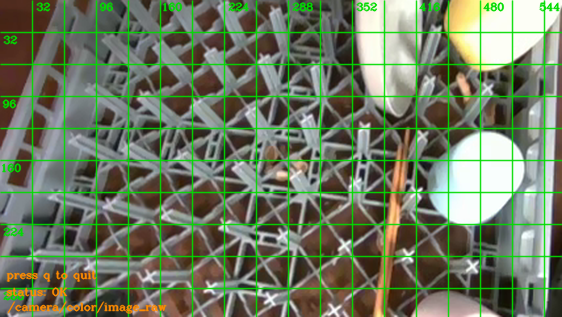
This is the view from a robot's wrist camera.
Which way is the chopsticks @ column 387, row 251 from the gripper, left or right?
right
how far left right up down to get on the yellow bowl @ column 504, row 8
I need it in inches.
right: 5.7 in / up: 1.0 in
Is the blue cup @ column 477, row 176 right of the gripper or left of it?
right
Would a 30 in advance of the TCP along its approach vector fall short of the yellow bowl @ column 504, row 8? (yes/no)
no
